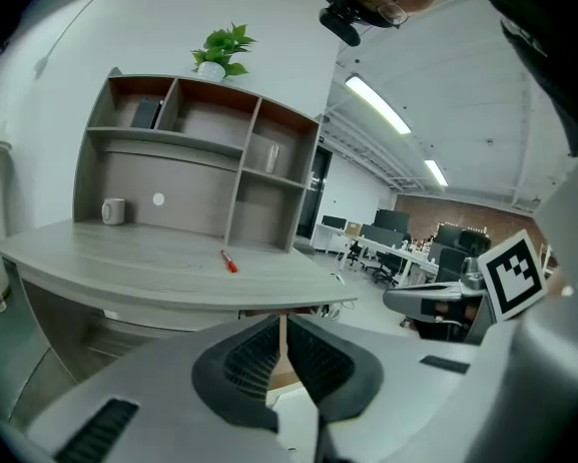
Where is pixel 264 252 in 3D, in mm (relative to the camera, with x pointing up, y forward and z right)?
(-75, 541, -88)

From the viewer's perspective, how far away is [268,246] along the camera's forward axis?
647mm

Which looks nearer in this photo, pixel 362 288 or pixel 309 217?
pixel 362 288

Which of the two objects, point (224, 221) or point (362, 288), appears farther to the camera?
point (362, 288)

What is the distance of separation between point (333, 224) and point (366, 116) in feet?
7.307

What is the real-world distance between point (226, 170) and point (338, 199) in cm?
377.4

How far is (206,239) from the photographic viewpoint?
1.697 ft

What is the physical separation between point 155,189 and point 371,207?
5.062m

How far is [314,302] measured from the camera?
0.930 feet

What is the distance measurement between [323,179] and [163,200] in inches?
145.11

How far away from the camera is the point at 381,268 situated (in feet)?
9.831

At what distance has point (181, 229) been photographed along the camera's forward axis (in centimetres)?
54.0

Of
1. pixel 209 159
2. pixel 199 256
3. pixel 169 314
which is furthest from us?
pixel 209 159

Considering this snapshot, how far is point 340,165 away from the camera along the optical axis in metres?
3.754

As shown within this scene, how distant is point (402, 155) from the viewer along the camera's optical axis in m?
2.865

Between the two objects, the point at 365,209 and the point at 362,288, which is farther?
the point at 365,209

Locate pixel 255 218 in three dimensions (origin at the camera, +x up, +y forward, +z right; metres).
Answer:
(0.056, 0.653, -0.145)

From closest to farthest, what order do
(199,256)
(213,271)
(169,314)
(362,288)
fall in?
(169,314) < (213,271) < (199,256) < (362,288)

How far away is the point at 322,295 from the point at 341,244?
4.156 m

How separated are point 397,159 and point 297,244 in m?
3.222

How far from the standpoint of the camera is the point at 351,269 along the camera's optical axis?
3.198 meters

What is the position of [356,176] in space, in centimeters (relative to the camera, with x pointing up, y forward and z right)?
(156.6, 399.5, 189.6)

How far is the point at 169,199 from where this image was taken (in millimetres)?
503
